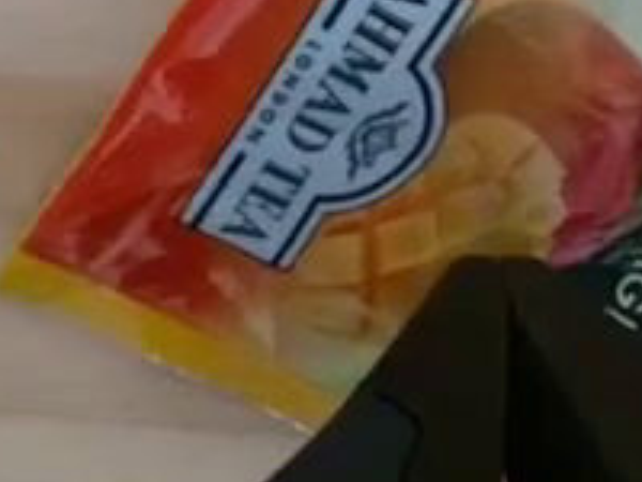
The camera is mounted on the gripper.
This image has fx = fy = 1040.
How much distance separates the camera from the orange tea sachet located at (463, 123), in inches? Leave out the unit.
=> 3.7
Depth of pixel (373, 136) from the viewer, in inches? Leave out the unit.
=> 3.7
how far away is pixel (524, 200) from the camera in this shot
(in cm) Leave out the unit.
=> 9.7
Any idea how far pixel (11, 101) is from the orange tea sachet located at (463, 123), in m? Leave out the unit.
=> 0.041
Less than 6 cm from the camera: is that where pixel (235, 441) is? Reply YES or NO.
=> NO
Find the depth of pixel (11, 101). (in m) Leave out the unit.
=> 0.096
